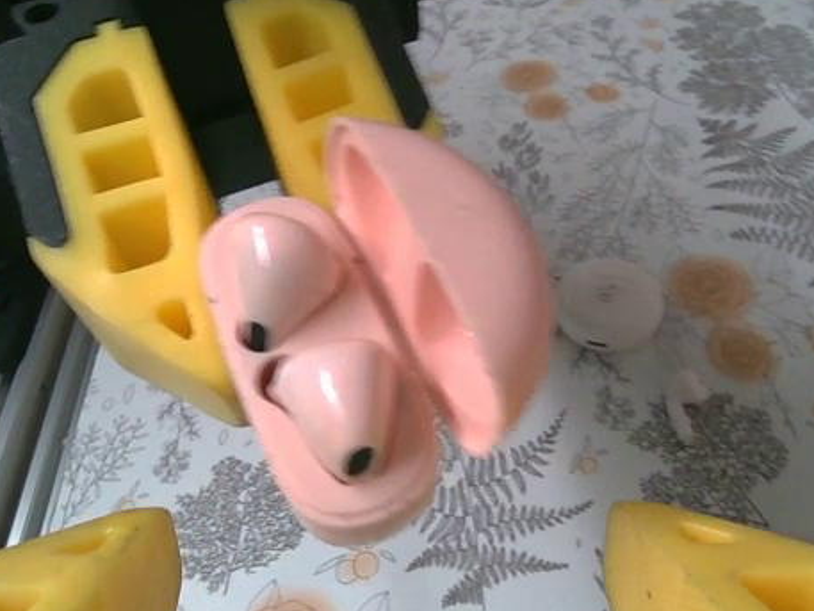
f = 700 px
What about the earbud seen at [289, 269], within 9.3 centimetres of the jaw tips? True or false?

True

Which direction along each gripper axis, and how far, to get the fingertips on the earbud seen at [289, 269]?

Left 1.3 centimetres, up 3.6 centimetres, forward 0.9 centimetres

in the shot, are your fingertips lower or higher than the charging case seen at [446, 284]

Lower

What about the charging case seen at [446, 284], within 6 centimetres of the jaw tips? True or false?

True

